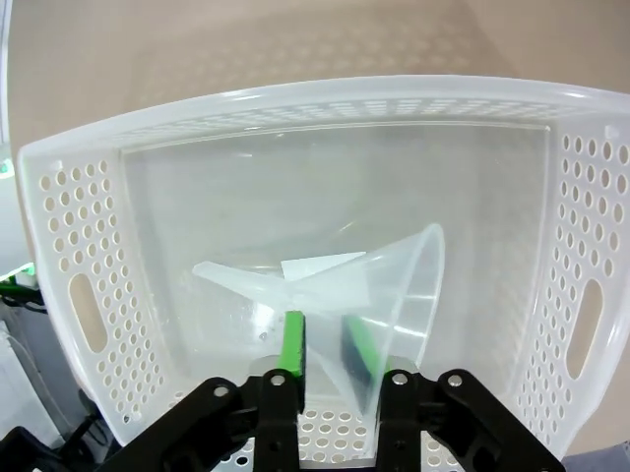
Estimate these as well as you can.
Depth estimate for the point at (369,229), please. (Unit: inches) 7.6 inches, roughly.
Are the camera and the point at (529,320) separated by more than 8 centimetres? Yes
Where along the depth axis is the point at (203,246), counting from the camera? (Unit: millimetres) 217 millimetres, roughly.
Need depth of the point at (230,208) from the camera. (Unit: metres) Roughly 0.205 metres.
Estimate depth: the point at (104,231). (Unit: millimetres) 201 millimetres, roughly.
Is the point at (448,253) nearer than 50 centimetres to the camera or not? Yes
